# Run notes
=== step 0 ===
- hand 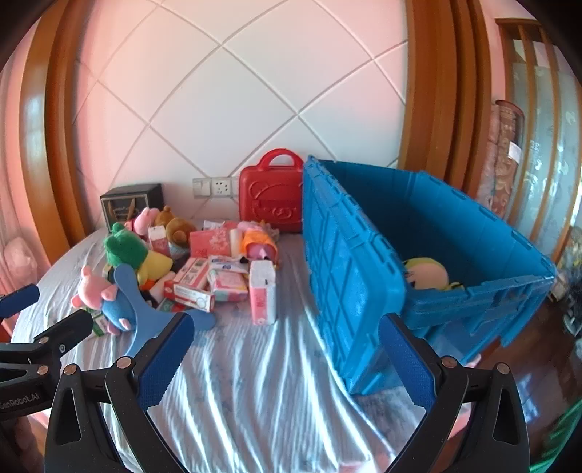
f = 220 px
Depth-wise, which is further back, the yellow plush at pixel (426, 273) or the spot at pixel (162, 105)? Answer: the spot at pixel (162, 105)
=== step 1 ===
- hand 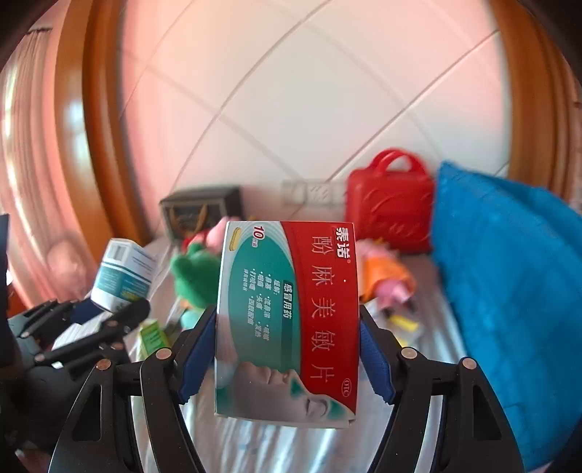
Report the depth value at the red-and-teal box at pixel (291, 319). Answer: 10.1 centimetres
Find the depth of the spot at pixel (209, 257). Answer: 36.0 centimetres
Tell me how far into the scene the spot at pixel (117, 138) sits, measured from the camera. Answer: 60.1 centimetres
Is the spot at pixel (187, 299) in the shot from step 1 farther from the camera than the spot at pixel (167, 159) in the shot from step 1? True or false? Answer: false
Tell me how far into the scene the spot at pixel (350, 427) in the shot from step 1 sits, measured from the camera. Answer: 23.9 centimetres
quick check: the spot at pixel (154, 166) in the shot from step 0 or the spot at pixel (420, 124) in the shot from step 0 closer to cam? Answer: the spot at pixel (420, 124) in the shot from step 0
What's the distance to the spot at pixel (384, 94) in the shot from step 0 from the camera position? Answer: 68.0 centimetres
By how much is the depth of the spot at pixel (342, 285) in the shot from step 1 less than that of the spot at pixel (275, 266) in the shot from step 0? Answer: 50.4 centimetres
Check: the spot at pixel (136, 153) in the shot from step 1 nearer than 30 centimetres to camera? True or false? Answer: false
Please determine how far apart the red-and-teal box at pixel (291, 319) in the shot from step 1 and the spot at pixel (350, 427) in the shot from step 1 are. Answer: 28.1 centimetres
